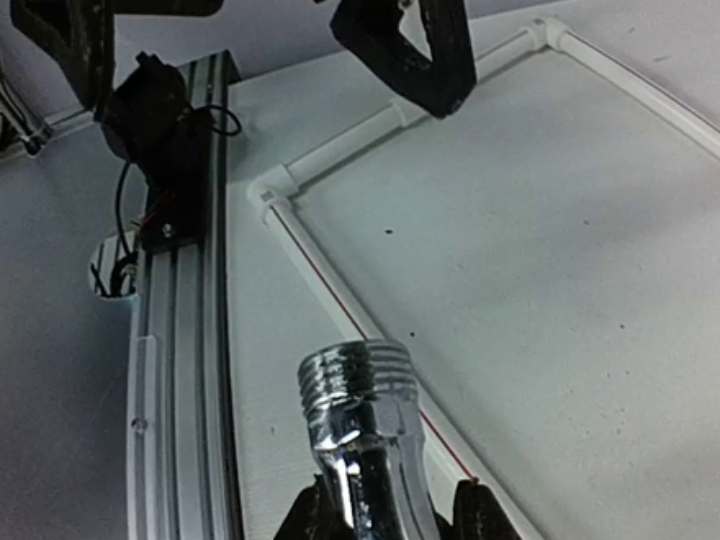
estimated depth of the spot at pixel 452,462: 392 millimeters
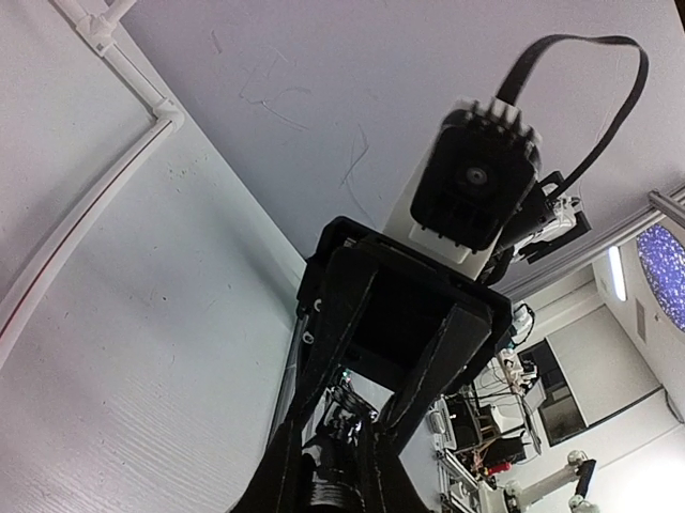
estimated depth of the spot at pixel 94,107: 377 millimeters
